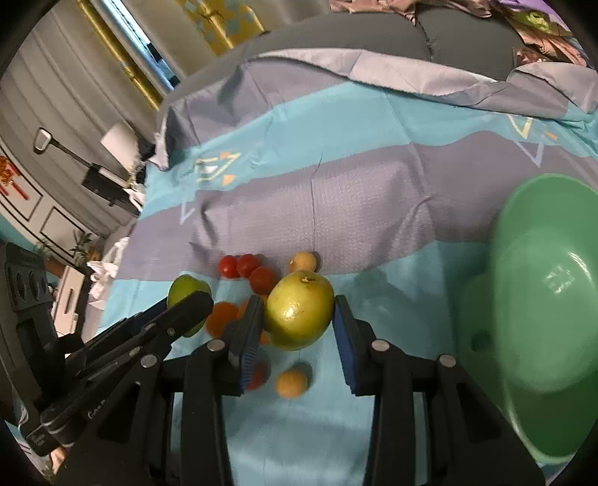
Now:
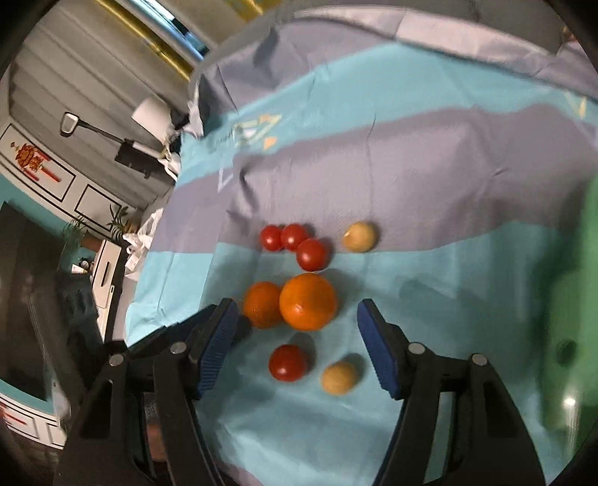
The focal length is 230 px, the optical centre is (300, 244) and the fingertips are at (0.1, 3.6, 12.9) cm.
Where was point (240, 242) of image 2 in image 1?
[201, 271]
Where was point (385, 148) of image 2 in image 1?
[328, 185]
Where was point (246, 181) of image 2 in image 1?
[206, 216]
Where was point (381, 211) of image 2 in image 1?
[323, 240]
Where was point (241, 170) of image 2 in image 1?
[202, 205]
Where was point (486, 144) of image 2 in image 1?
[417, 177]
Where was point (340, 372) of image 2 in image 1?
[292, 379]
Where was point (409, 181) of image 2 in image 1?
[347, 213]
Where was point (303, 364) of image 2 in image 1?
[260, 374]
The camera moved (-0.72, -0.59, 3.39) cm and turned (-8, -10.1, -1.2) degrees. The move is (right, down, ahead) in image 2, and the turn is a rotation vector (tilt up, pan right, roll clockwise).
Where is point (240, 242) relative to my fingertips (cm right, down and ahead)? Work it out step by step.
Same point in image 1: (201, 271)
Lens distortion: small
With the camera's turn undone = (201, 271) rotated by (8, 10.1, 1.2) degrees = (246, 237)
Parallax in x = 246 - 240 = 6 px, too small to triangulate
Depth by eye ≈ 25.4 cm
Right of the camera = (x - centre x) × depth / focal length = (240 - 300) × 25.4 / 230 = -6.6 cm
Down from the camera = (y - centre y) × depth / focal length = (242 - 244) × 25.4 / 230 = -0.2 cm
Offset = (right, down, depth) - fingertips = (-6.6, -0.2, 25.4) - (0.1, 3.6, 12.9) = (-6.7, -3.8, 12.5) cm
Between the fingers? no
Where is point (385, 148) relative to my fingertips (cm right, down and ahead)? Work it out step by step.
Same point in image 1: (328, 185)
Lens distortion: too large to triangulate
Depth by eye ≈ 19.1 cm
Right of the camera ≈ 7.9 cm
Down from the camera ≈ -8.9 cm
Offset = (right, down, depth) - fingertips = (7.9, -8.9, 19.1) - (0.1, 3.6, 12.9) = (7.8, -12.5, 6.2) cm
Between the fingers? no
